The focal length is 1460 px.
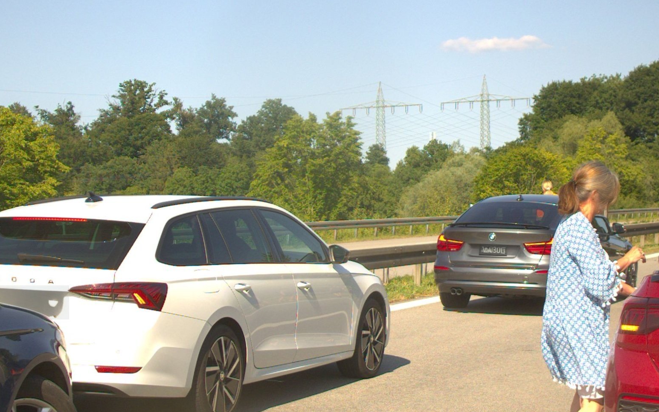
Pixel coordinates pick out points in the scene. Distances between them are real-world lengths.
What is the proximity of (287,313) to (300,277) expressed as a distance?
37 cm

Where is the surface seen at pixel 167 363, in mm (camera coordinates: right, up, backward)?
(-954, -925, -8612)

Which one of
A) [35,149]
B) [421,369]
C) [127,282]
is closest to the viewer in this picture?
[127,282]

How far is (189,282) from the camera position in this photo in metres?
8.94

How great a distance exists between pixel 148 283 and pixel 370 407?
231cm

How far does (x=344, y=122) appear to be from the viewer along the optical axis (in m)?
76.0

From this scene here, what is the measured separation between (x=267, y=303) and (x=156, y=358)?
135 cm

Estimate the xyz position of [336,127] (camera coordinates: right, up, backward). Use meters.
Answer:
(0.36, 4.19, -78.17)

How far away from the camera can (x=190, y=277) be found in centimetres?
894

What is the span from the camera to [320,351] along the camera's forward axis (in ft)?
34.6

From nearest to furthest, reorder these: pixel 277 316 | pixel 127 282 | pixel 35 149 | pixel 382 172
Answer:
pixel 127 282 < pixel 277 316 < pixel 35 149 < pixel 382 172

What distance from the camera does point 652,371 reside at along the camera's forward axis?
610 cm

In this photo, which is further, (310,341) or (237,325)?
(310,341)

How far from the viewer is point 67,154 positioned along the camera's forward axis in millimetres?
47563

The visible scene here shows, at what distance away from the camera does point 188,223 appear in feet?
31.0

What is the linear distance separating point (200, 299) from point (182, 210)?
0.65m

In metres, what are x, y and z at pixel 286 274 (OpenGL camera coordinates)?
(-0.30, -0.47, -10.12)

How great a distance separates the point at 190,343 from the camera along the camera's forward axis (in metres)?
8.80

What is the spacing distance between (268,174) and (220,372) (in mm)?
69634

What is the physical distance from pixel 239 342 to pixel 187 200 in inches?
45.2

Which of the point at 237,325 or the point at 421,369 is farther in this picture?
the point at 421,369

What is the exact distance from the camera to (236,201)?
10.3 metres

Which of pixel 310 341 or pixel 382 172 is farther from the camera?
pixel 382 172
